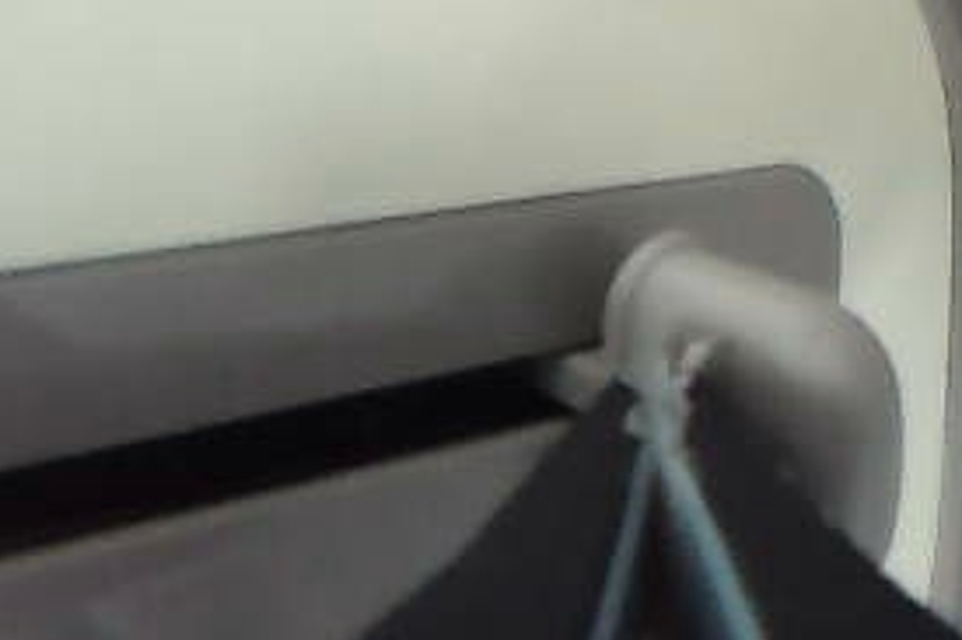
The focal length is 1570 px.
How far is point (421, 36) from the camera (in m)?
0.140
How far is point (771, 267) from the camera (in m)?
0.165
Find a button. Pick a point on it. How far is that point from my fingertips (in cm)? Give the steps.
Where the fingertips would meet: at (687, 407), depth ≈ 13.4 cm
Button: at (750, 337), depth ≈ 13.9 cm
Forward = object depth - fingertip depth = 13.9 - 13.4 = 0.5 cm
Right of the fingertips ≈ 0.6 cm
Down from the fingertips ≈ -0.5 cm
Straight-line distance = √(forward² + right² + down²) = √(0.5² + 0.6² + (-0.5)²) = 0.9 cm
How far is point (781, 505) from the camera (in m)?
0.106
